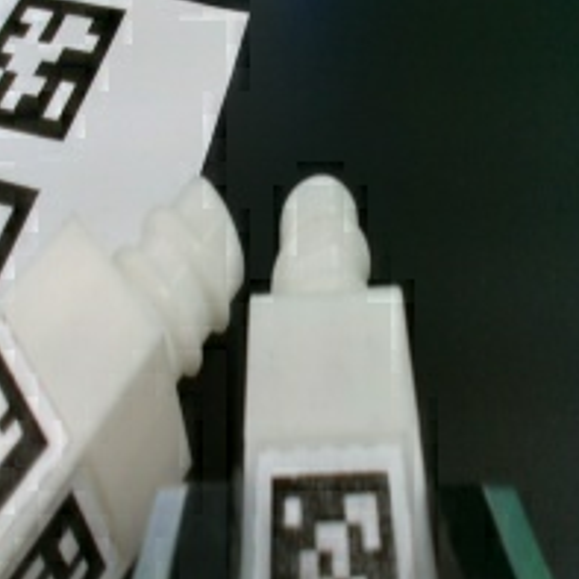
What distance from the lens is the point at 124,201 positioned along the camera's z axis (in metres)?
0.148

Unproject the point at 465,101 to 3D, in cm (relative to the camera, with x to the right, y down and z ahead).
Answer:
(6.3, -3.8, 16.3)

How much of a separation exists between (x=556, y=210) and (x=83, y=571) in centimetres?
13.9

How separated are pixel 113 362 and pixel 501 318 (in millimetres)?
99

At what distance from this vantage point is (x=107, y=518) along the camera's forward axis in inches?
3.57

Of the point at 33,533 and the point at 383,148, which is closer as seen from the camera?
the point at 33,533

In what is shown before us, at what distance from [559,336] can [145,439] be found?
106mm

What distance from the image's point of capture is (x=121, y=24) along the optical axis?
188 mm

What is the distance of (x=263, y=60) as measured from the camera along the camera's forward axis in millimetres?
177

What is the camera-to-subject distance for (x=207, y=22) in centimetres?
18.7

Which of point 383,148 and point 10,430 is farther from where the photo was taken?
point 383,148

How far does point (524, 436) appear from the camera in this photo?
0.113m

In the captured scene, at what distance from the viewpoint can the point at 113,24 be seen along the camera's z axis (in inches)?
7.39

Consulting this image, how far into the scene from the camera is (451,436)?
114 millimetres

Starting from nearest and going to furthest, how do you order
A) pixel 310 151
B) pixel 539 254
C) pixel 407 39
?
pixel 539 254
pixel 310 151
pixel 407 39

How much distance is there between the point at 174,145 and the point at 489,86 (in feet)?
0.369

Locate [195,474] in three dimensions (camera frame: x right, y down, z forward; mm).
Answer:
(-22, 25, 112)

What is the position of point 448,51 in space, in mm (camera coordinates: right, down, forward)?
(61, -51, 175)

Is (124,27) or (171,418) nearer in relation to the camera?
(171,418)

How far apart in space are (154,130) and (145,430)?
0.277 ft

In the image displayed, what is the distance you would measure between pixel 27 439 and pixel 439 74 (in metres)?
0.146

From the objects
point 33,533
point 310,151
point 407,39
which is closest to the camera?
point 33,533

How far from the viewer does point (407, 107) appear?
0.163 m
